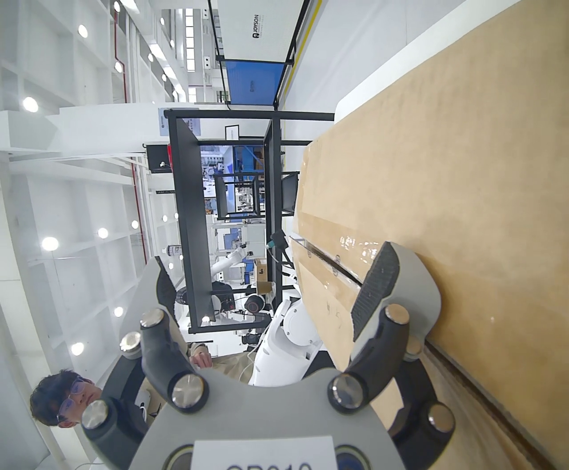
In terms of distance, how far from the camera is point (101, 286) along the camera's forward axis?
4.17 m

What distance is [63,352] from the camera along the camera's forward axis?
3221 mm

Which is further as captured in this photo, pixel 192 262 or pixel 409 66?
pixel 192 262

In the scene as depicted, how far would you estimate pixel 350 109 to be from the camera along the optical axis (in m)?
0.50

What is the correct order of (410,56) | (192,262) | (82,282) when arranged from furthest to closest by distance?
(82,282)
(192,262)
(410,56)

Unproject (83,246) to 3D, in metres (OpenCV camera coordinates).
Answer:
(-3.618, 0.266, 3.837)

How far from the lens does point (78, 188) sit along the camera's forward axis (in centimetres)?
382.8

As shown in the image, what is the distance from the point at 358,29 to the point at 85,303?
5.51m

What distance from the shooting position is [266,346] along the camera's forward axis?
0.42 metres

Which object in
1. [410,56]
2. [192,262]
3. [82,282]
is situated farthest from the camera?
[82,282]

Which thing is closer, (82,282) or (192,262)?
(192,262)

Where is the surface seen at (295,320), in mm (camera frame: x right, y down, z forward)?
(27, 162, 394)

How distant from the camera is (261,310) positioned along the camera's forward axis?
53.49 inches

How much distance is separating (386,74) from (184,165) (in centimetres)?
64.6

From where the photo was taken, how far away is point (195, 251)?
2.700ft

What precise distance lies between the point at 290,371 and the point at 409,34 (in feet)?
5.25

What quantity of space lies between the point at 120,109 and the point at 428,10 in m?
4.19

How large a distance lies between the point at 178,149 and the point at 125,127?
3799mm

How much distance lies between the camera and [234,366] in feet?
2.36

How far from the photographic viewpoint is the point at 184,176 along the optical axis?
0.74m

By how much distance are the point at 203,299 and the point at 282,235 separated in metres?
0.61

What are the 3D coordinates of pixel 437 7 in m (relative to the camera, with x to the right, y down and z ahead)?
(0.711, -1.016, 0.862)
